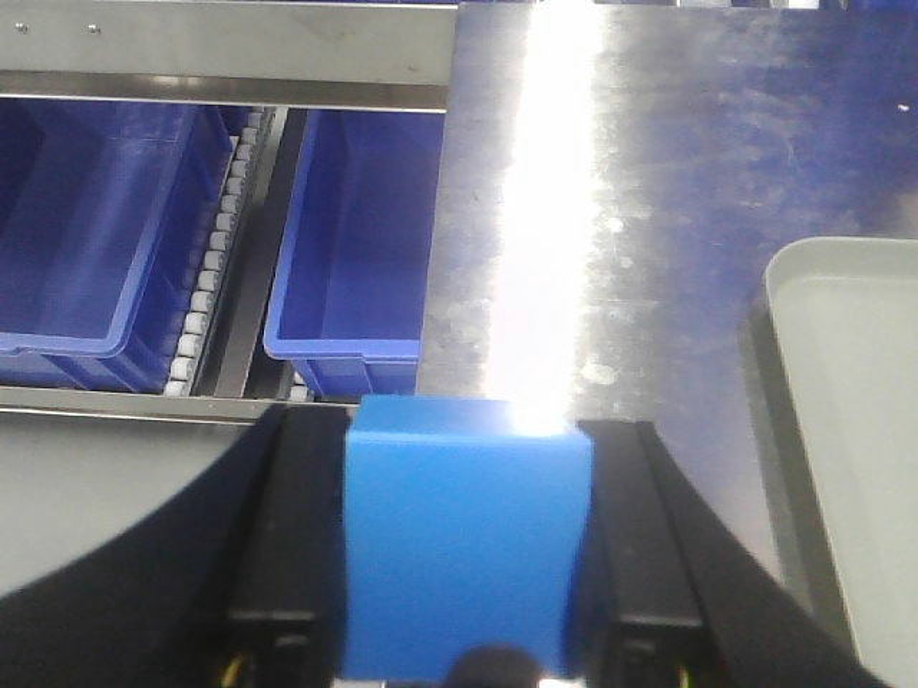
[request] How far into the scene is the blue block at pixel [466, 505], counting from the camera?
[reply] 9.3 cm, roughly.
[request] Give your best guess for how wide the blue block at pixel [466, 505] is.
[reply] I'd say 3.1 cm.
